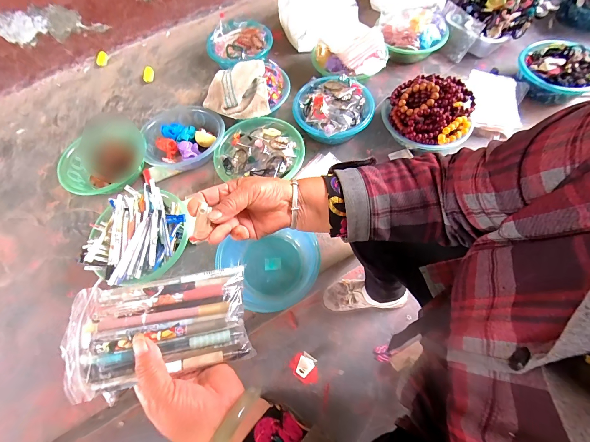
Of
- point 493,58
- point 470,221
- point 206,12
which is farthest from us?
point 206,12

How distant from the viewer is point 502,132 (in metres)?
0.767

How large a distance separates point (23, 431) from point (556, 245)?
35.13 inches

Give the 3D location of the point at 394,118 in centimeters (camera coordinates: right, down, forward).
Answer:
(27.3, -28.1, 73.0)

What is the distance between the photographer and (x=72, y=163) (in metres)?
0.694

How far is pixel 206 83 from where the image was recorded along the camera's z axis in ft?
3.088

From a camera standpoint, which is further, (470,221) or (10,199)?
(10,199)

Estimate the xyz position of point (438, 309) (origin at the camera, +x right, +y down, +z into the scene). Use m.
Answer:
(0.196, 0.121, 0.365)

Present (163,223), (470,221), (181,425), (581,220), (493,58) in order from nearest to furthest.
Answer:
(581,220)
(181,425)
(470,221)
(163,223)
(493,58)

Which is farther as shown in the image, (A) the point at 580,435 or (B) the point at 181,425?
(B) the point at 181,425

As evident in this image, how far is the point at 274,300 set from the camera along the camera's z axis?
60.8 centimetres

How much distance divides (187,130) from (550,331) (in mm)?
866

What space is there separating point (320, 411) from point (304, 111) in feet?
2.612

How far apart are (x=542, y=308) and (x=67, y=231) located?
38.45 inches

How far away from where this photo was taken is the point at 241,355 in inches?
11.20

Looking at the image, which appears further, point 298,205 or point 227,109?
point 227,109

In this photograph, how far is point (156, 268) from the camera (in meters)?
0.605

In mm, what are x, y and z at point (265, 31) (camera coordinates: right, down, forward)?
(-103, -659, 923)

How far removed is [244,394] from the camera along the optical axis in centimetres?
25.1

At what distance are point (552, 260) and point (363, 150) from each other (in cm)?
63.9

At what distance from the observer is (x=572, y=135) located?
19.6cm

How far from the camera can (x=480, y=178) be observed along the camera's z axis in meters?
0.270

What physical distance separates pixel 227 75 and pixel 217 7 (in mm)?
620
